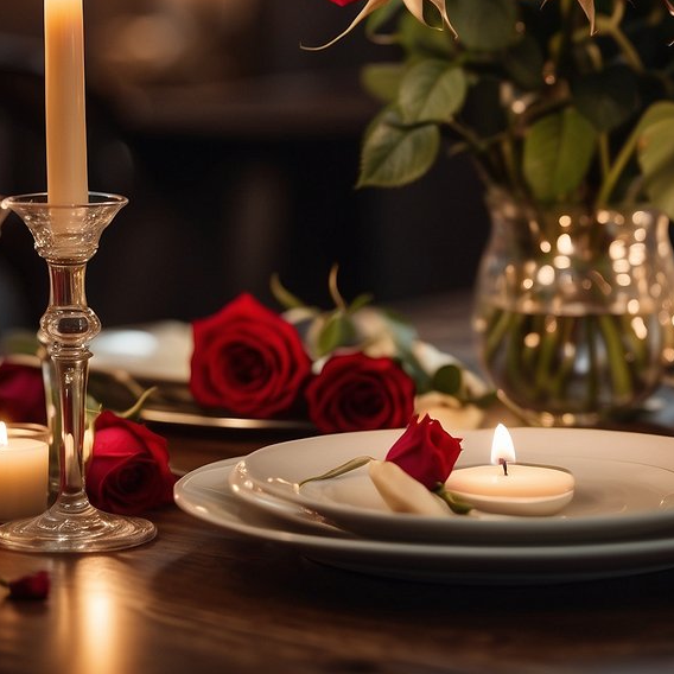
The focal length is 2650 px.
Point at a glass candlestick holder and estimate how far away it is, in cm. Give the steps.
Position in the image: (71, 377)
Edges: (65, 205), (74, 551)
Size in pixels = √((74 − 65)² + (551 − 205)²) = 346 px
True size ≈ 15.2 cm
Depth = focal length × true size / size in pixels = 2650 × 15.2 / 346 = 116.4 cm
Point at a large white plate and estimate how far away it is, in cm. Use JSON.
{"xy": [502, 563], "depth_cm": 107.3}
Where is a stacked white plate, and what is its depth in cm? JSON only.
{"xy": [491, 549], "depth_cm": 107.4}
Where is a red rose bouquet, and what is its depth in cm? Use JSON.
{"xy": [592, 44], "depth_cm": 142.8}
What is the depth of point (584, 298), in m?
1.42
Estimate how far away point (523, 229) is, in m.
1.44
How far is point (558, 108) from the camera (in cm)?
142.0
